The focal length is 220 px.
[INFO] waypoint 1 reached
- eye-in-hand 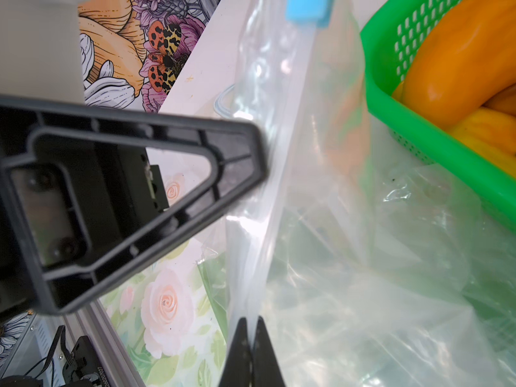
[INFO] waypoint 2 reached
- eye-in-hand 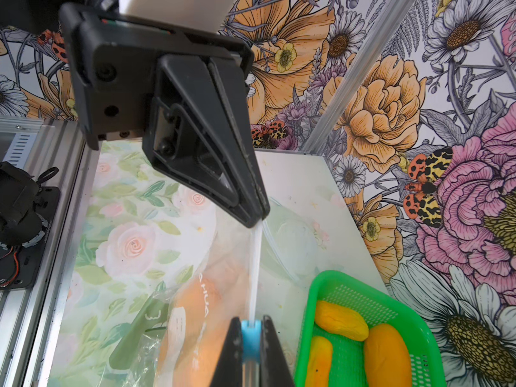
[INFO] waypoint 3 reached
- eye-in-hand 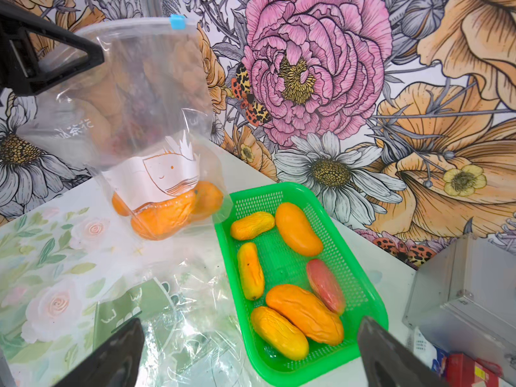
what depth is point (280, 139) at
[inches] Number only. 25.1
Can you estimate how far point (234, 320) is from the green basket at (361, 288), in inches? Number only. 10.5
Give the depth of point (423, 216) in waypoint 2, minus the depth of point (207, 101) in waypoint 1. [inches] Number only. 2.9
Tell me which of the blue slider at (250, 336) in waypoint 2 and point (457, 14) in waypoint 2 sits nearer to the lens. blue slider at (250, 336) in waypoint 2
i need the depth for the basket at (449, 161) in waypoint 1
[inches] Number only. 5.4
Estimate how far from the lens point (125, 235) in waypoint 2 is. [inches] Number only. 17.3
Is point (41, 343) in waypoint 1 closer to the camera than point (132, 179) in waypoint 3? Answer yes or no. no
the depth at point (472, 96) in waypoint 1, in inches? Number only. 6.4
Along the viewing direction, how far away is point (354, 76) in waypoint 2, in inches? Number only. 25.2
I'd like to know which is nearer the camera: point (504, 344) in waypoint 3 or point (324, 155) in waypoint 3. point (504, 344) in waypoint 3
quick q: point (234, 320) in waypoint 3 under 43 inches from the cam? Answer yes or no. yes
